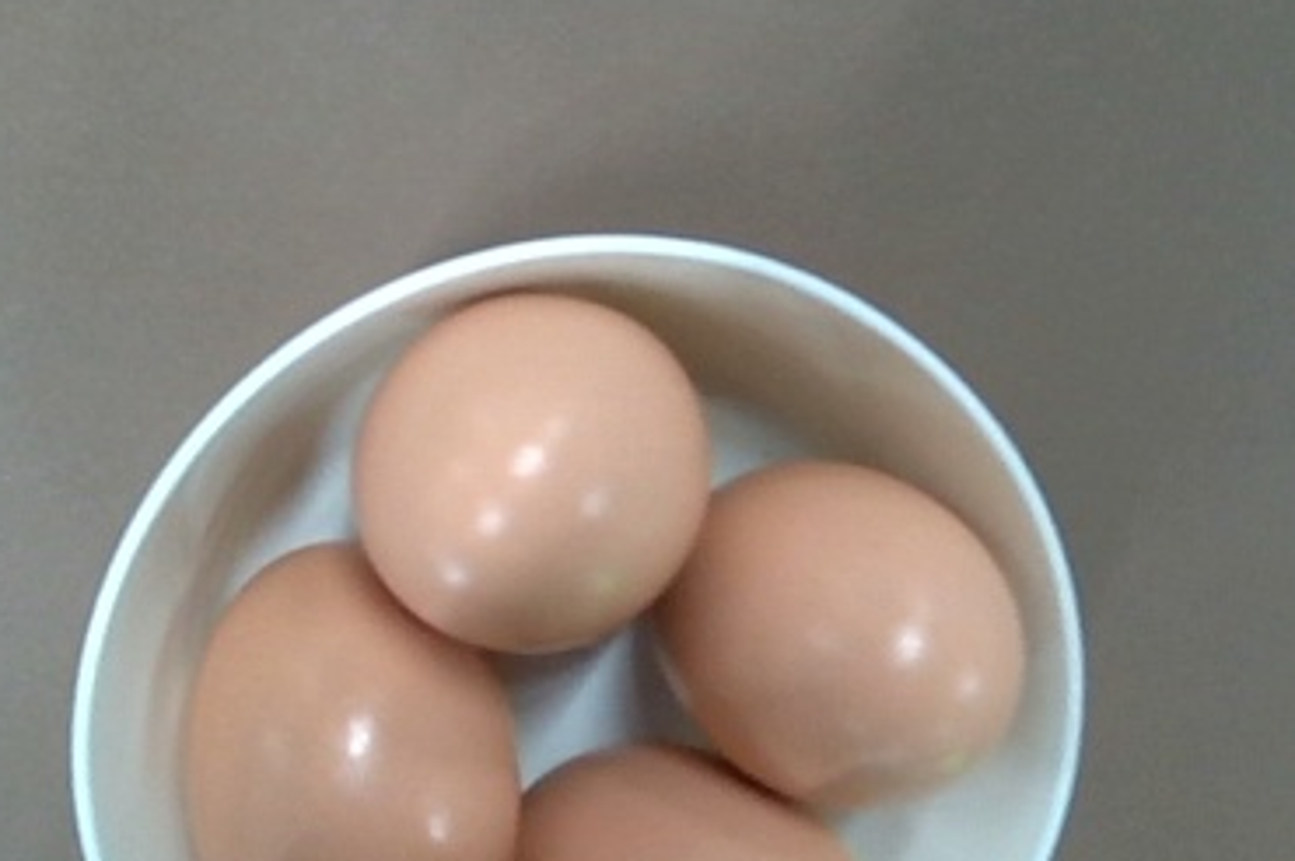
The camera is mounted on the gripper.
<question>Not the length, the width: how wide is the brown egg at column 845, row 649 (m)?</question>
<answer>0.043 metres</answer>
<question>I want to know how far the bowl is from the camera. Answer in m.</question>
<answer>0.171 metres</answer>
